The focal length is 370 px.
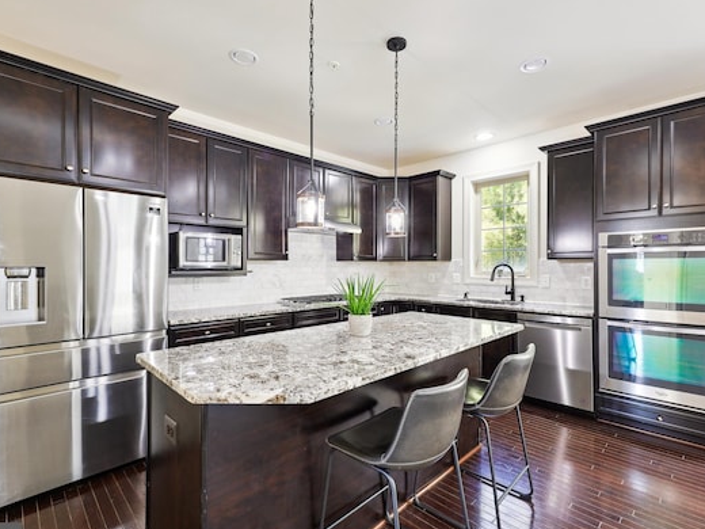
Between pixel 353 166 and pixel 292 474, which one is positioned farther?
pixel 353 166

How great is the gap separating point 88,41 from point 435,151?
143 inches

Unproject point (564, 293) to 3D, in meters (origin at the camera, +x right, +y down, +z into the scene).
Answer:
(2.25, 0.31, 3.87)

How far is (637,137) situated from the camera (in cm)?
300

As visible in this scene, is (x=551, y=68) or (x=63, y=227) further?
(x=551, y=68)

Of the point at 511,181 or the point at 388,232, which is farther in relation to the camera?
the point at 511,181

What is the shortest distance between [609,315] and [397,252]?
252 cm

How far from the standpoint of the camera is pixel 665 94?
10.3ft

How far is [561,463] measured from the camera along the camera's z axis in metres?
2.53

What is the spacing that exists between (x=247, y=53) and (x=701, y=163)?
3425mm

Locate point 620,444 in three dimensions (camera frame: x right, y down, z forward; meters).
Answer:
(2.05, 1.38, 2.80)

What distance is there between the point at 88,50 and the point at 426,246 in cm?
375

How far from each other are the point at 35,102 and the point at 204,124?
1563mm

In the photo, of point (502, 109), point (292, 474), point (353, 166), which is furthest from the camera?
point (353, 166)

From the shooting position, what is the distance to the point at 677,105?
2.81m

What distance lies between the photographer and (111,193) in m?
2.50

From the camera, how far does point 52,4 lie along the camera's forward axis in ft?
6.92

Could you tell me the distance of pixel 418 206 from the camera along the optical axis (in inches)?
193

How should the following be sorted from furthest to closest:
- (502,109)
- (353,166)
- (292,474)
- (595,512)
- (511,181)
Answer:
1. (353,166)
2. (511,181)
3. (502,109)
4. (595,512)
5. (292,474)

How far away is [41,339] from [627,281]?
4196 millimetres

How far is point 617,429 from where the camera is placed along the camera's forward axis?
305 centimetres

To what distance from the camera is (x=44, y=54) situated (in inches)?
103

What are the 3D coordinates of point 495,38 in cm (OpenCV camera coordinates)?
(92, -145, 237)
